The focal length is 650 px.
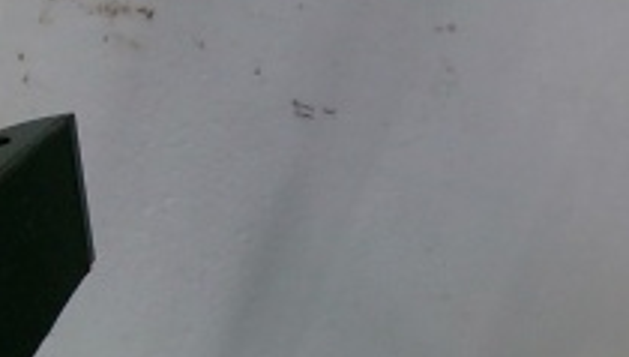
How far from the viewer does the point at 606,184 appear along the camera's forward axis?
0.241 m

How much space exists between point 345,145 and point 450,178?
4.1 cm

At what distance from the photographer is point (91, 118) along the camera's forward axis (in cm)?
23.9

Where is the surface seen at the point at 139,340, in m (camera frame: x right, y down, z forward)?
(-0.068, 0.062, 0.262)

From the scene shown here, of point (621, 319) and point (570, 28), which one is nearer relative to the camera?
point (570, 28)

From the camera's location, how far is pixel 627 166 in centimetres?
23.9

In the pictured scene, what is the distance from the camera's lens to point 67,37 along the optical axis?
0.758 feet

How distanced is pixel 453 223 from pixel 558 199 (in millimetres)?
40

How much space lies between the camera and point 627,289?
25.2cm

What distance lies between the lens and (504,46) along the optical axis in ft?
0.748

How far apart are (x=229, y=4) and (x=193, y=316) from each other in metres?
0.120

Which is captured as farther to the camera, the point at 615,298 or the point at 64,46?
the point at 615,298

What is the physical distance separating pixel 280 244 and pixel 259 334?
0.125ft

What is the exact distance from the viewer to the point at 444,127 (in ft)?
0.775

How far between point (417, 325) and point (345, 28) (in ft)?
0.386

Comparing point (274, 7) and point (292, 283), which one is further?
point (292, 283)

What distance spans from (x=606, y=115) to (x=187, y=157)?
155mm

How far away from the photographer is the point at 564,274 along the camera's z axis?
0.251m

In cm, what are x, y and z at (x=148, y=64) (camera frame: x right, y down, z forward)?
(-5.9, -4.1, 23.3)

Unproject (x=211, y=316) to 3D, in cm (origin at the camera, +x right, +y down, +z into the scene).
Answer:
(-4.0, 5.3, 25.8)

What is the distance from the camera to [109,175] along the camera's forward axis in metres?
0.244
